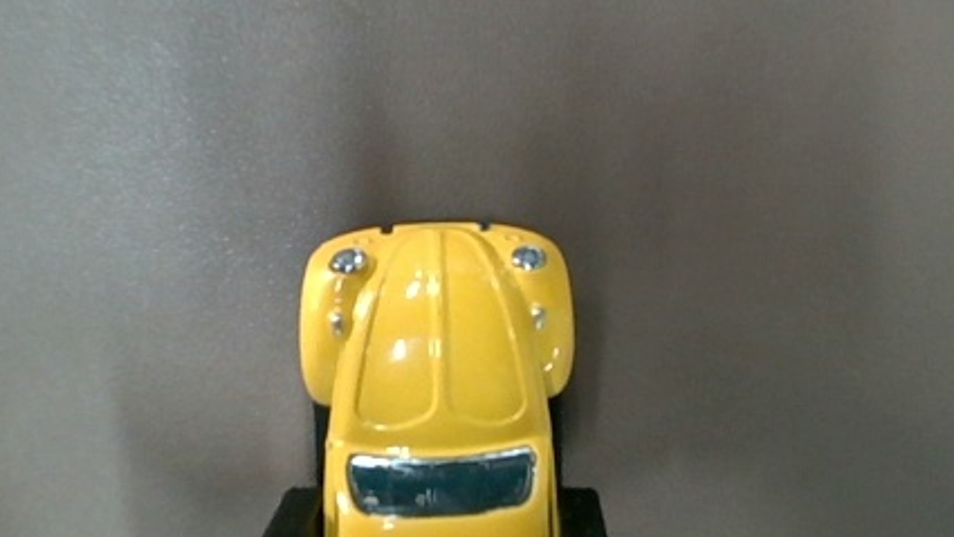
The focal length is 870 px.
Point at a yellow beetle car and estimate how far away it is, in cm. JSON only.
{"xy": [434, 340], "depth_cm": 13.8}
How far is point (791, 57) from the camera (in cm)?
16.6
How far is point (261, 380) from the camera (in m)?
0.16
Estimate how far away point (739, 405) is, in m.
0.17
